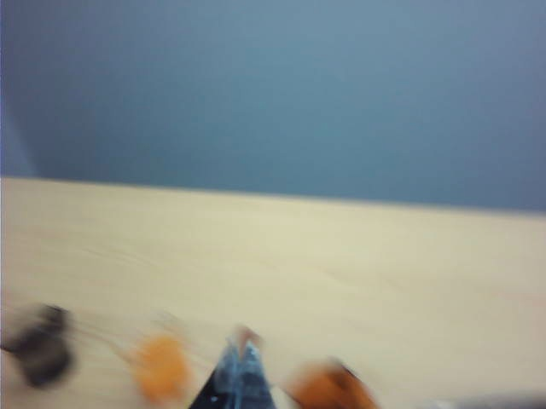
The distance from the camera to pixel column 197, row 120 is 1.00 meters.
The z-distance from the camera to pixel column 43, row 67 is 0.99 meters.
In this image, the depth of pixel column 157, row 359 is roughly 0.37 meters.
